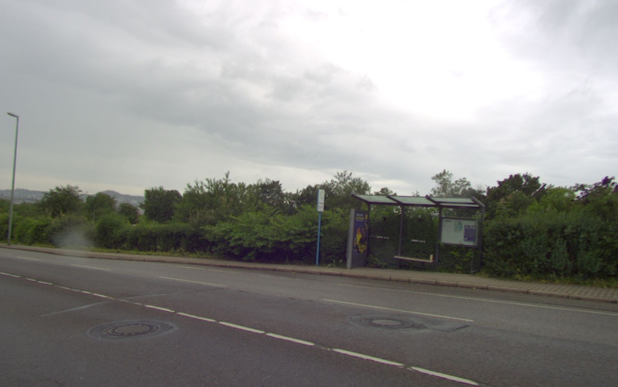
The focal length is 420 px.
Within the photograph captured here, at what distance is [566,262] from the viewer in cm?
1408

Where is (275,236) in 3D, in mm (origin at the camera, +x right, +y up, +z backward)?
(-1509, -1833, -18436)

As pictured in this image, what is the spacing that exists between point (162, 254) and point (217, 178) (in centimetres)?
897

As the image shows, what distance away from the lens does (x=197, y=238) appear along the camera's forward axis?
22.5m

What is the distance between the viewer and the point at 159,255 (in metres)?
20.2

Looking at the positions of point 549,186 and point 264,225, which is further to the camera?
point 549,186

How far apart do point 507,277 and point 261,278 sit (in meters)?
8.34

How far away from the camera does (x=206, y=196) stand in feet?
87.8

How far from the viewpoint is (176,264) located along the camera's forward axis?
52.4 feet

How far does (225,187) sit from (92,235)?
9.37 metres

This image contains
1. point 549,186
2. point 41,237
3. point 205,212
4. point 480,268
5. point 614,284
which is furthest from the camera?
point 549,186

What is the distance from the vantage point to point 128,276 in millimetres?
10360

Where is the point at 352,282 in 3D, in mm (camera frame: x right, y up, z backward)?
(1214, -2436, -11934)

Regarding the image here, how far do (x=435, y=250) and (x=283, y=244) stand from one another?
6.56 metres

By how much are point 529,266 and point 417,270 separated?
3.56m

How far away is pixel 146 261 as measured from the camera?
16.7m

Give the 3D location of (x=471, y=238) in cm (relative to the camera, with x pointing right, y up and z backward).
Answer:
(590, -162, -1592)

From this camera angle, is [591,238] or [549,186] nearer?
[591,238]

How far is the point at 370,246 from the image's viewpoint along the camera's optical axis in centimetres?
1838

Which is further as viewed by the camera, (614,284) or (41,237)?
(41,237)

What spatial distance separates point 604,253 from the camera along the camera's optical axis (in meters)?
13.8

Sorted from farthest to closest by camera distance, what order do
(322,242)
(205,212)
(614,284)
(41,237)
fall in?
1. (41,237)
2. (205,212)
3. (322,242)
4. (614,284)

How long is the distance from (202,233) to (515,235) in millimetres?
14725
